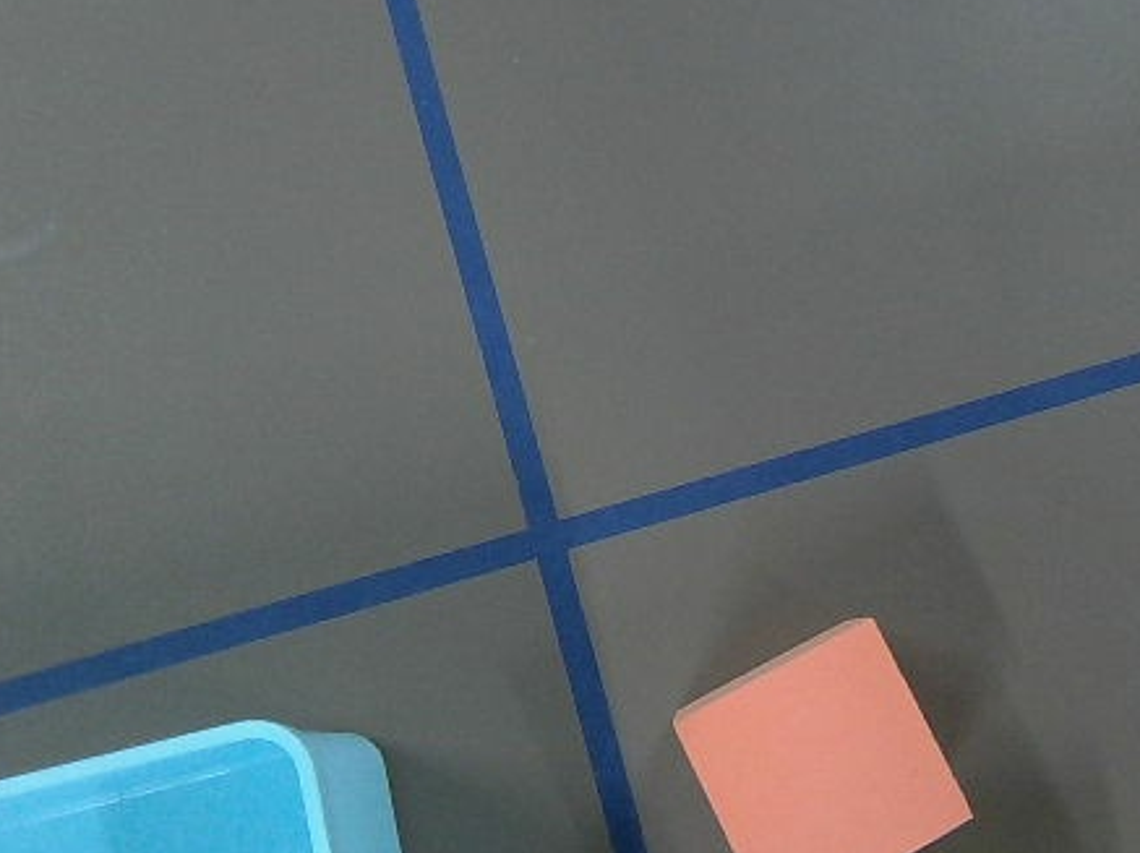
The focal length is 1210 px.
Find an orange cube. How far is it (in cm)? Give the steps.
Location: (823, 770)
Endpoints: (722, 820), (921, 718)
Size in the image = √((921 - 722)² + (820 - 718)²) = 224 px
Actual size ≈ 6.1 cm
Depth = focal length · actual size / size in the image = 1210 · 6.1 / 224 = 33.0 cm
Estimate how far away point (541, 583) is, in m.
0.392
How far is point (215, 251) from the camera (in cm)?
40.4
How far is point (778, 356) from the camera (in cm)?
40.9
